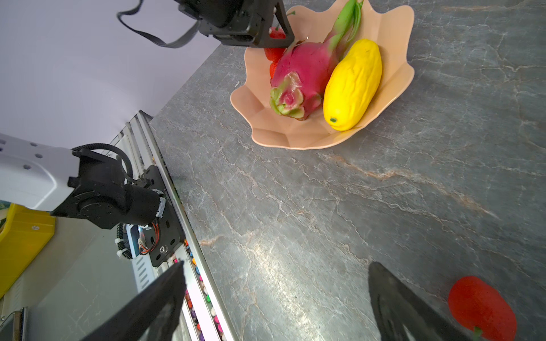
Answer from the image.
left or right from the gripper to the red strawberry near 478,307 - right
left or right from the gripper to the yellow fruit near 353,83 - right
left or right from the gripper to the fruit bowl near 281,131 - right
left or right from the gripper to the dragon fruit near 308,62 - right
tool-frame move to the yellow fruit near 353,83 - 89 millimeters right, 67 millimeters up, 164 millimeters forward
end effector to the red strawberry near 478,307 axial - 24 millimeters
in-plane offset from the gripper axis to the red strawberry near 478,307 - 163 millimeters right, 76 millimeters down
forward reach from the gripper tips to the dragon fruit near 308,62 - 207 millimeters
